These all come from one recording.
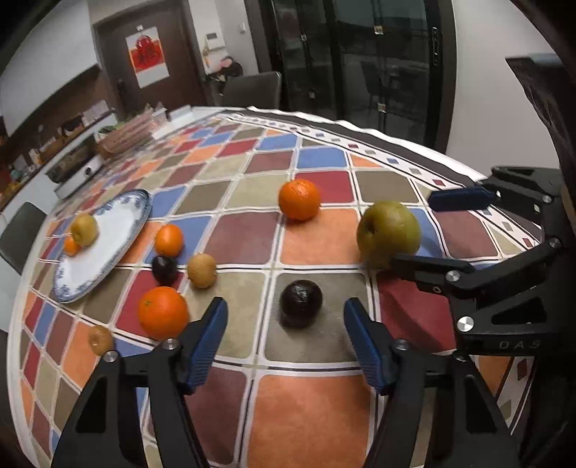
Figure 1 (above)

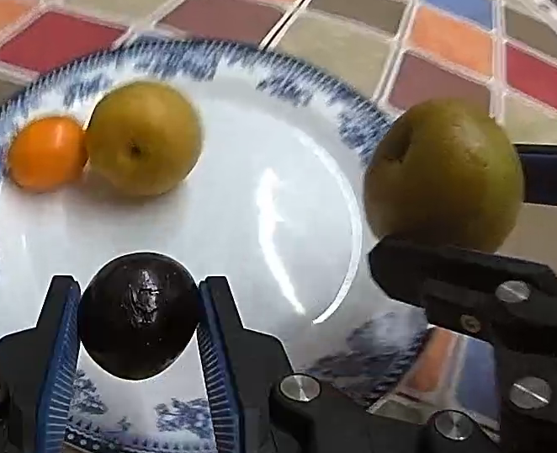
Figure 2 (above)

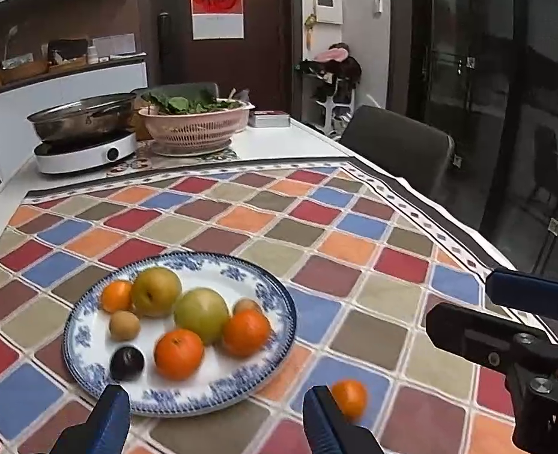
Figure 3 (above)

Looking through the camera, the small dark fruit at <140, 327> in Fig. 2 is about 10 cm away.
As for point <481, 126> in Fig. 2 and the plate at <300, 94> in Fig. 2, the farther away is the plate at <300, 94> in Fig. 2.
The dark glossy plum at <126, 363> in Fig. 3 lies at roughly 25 cm from the camera.
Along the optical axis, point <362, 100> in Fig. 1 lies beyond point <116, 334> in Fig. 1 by 97 cm.
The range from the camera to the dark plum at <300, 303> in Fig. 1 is 13 cm.
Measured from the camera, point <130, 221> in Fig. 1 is 26 cm away.
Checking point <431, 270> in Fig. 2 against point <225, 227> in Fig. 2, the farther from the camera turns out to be point <225, 227> in Fig. 2.
